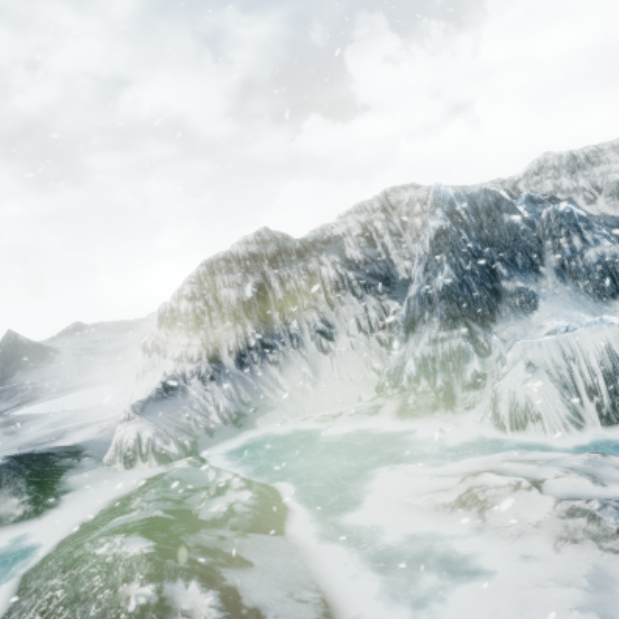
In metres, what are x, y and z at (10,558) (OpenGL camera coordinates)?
(-5.06, -4.22, -7.53)

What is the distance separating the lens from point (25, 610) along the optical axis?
16.6 feet

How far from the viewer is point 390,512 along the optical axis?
277 inches

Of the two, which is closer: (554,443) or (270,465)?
(554,443)

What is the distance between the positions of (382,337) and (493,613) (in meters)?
10.3

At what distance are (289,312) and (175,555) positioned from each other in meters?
10.7

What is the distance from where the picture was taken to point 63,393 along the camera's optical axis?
82.4 feet

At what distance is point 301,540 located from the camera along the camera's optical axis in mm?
6549

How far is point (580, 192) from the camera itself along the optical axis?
715 inches

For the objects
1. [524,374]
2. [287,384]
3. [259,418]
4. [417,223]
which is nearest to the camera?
[524,374]

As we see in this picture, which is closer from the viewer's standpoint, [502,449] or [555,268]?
[502,449]

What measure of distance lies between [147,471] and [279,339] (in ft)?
19.5

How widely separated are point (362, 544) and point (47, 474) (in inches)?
295

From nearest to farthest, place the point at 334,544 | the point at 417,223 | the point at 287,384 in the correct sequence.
the point at 334,544, the point at 287,384, the point at 417,223

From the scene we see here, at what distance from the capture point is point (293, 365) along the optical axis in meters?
14.3

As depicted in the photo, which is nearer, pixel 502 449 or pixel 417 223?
pixel 502 449

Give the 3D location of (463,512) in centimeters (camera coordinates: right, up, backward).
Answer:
(197, -265, -654)

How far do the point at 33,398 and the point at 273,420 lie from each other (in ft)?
60.6

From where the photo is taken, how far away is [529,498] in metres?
6.43

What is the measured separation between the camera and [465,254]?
47.7ft

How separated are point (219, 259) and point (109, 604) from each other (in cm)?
1252

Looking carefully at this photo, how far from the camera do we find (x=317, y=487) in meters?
8.69

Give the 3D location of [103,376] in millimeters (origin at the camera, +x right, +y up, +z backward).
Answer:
(-11761, -3858, -26952)
